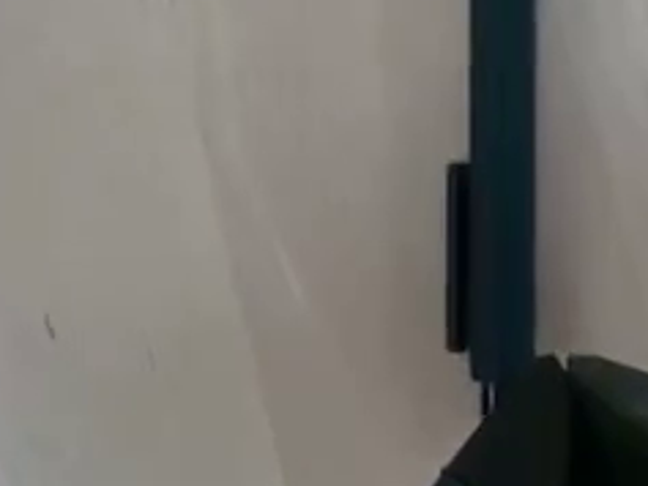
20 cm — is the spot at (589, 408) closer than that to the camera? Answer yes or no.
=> yes
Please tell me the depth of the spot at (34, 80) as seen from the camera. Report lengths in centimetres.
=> ~15.7 cm
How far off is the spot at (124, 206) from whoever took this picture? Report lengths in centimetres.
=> ~15.4 cm
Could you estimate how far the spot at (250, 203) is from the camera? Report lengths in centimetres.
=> ~14.8 cm
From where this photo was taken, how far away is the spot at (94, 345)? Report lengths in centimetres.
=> ~15.8 cm
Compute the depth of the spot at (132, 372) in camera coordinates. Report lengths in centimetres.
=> ~15.6 cm
